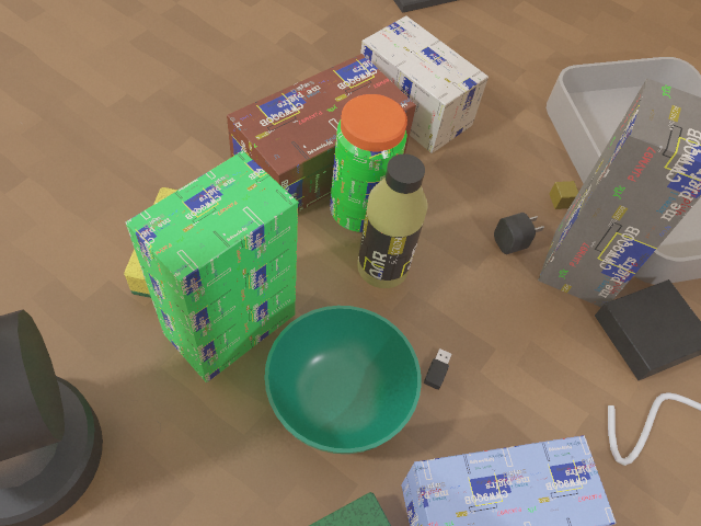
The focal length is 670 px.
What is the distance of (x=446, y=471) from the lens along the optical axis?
0.48 m

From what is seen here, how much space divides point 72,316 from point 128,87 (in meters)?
0.29

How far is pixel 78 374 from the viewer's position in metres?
0.56

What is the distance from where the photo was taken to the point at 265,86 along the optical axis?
76.0 centimetres

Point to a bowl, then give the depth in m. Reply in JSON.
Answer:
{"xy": [343, 379], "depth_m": 0.574}

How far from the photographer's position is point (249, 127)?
62.6 cm

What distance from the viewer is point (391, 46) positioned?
0.70 m

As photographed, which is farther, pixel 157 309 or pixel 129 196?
pixel 129 196

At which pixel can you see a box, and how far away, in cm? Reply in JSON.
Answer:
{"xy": [220, 262], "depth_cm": 44.3}

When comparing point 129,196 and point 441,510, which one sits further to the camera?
point 129,196

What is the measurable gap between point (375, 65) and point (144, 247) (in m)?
0.37

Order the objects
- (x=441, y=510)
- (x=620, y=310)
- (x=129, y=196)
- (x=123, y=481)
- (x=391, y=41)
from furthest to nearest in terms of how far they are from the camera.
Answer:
(x=391, y=41) → (x=129, y=196) → (x=620, y=310) → (x=123, y=481) → (x=441, y=510)

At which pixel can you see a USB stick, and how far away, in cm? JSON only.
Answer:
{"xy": [437, 369], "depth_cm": 58.1}

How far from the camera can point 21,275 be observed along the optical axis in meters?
0.61

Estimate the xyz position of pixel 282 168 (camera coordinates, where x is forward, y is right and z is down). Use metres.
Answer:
(0.603, -0.062, -0.086)

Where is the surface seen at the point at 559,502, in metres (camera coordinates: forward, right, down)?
(0.471, 0.147, 0.169)

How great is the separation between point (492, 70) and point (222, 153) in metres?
0.34

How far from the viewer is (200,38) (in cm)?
79.3

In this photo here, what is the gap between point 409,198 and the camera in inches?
20.92

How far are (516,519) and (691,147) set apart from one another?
0.952 ft
